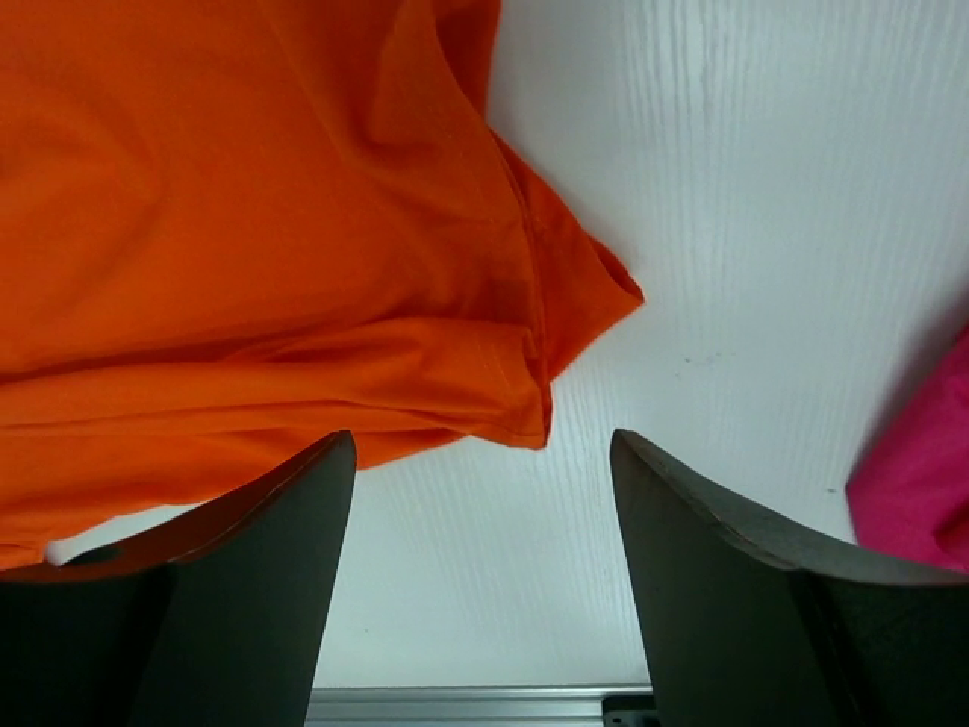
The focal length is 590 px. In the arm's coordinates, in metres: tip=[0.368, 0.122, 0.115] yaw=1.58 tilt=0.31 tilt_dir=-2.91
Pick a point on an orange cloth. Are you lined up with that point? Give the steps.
Orange cloth: pixel (274, 235)
Spot straight below the gripper: (499, 293)
Error right in the picture ≈ -0.086 m
Error up in the picture ≈ 0.017 m
Picture right, in the arm's axes = (cos(yaw), sin(yaw)) = (cos(1.58), sin(1.58)) = (-0.009, 1.000)
Picture up, in the arm's axes = (-sin(yaw), cos(yaw)) = (-1.000, -0.009)
Move = error right × picture right + error up × picture up = -0.086 × (-0.009, 1.000) + 0.017 × (-1.000, -0.009) = (-0.016, -0.086) m
New position = tip + move = (0.368, 0.122) + (-0.016, -0.086) = (0.352, 0.036) m
Distance to move = √((-0.016)² + (-0.086)²) = 0.087 m
Lined up (within 0.02 m)? 0.087 ≥ 0.02, so no
